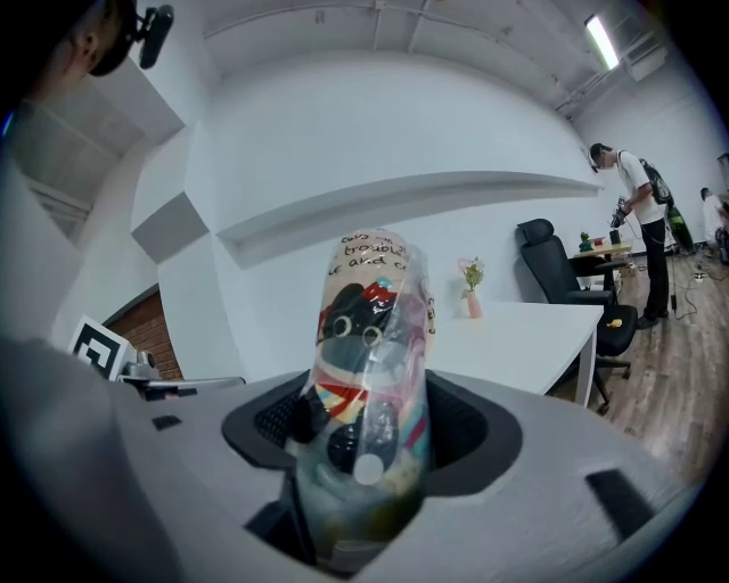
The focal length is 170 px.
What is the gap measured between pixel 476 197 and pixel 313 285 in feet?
3.736

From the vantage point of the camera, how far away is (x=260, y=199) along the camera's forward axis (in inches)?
25.10

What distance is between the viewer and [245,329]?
666 millimetres

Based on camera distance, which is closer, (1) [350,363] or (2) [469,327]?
(1) [350,363]

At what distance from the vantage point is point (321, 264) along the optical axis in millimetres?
820

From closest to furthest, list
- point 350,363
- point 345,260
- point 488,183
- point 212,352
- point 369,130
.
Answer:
point 350,363 → point 345,260 → point 212,352 → point 369,130 → point 488,183

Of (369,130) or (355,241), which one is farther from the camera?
(369,130)

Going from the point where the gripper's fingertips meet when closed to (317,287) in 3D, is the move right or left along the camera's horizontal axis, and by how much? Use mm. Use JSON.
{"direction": "left", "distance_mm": 225}

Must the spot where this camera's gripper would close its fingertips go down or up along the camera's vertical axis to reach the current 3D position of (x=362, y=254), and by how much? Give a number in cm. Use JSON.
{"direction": "up", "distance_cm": 7.5}

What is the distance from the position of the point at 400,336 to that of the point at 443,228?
97.9 centimetres

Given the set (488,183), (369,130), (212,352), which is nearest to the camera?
(212,352)

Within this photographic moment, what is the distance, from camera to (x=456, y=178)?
2.697 feet

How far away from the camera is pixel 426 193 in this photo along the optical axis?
0.895 meters

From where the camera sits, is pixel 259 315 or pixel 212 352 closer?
pixel 212 352

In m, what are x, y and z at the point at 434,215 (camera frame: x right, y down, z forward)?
(0.390, -0.407, 0.890)

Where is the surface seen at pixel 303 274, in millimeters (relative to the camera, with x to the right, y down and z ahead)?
(-301, -63, 809)

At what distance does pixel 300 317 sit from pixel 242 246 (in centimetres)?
49.2

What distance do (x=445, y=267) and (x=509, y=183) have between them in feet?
3.178

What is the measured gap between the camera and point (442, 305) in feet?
2.832

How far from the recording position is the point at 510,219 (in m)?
0.956

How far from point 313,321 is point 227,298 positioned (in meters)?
0.400

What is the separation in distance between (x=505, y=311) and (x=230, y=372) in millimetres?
1235

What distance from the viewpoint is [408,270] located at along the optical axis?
4.23 inches

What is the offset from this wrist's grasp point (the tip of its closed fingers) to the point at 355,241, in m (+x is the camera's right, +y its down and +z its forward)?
(0.000, -0.085, 0.012)

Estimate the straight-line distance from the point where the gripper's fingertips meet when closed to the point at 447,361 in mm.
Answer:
514

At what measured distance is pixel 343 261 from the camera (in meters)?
0.112

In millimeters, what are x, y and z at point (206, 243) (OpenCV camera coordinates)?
(-688, -194, 578)
